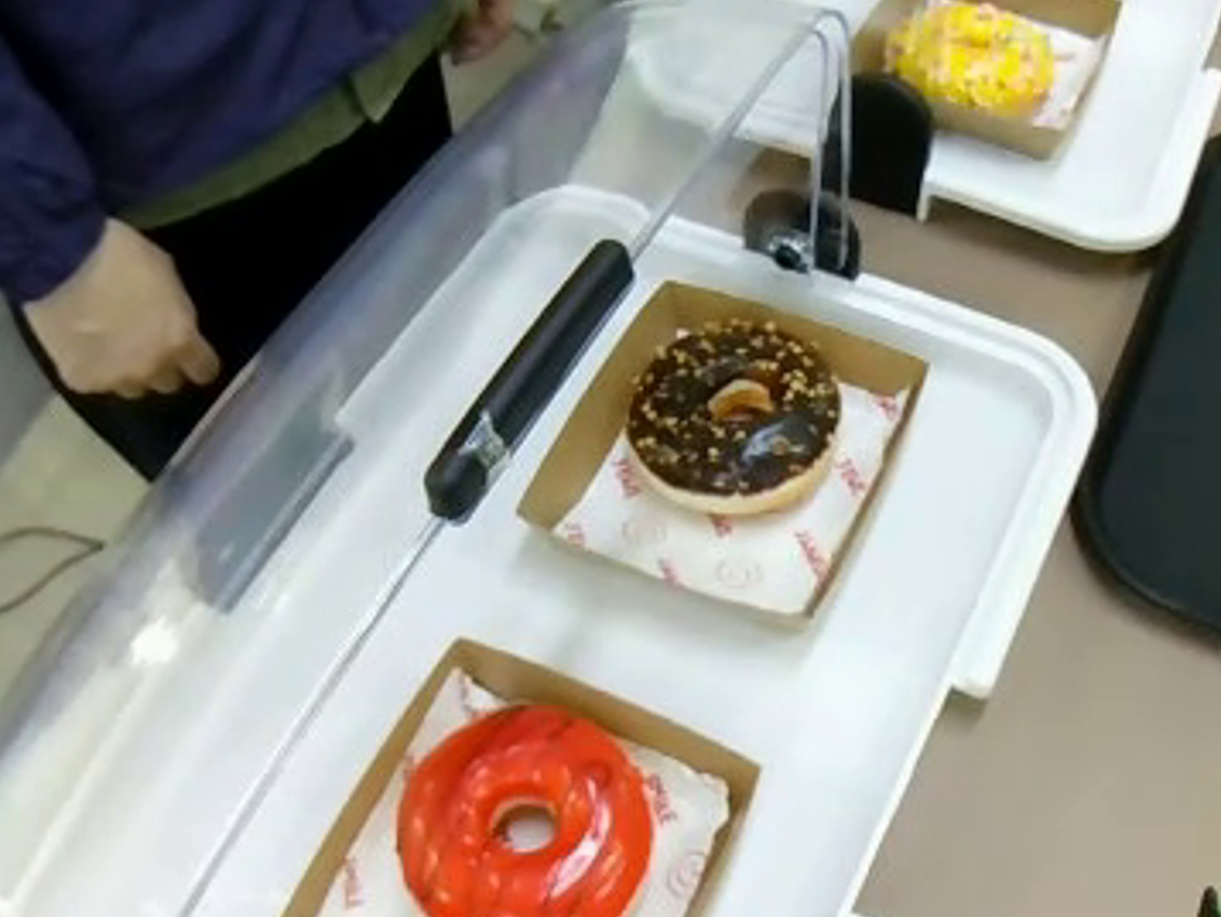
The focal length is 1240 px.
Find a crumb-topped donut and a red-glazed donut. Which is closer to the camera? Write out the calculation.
Crumb-topped donut: pixel (740, 402), depth ≈ 52.9 cm
Red-glazed donut: pixel (548, 898), depth ≈ 40.8 cm
Compare the depths: 40.8 < 52.9
Answer: red-glazed donut
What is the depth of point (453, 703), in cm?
46.2
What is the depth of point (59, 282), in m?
0.58
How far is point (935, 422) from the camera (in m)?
0.55
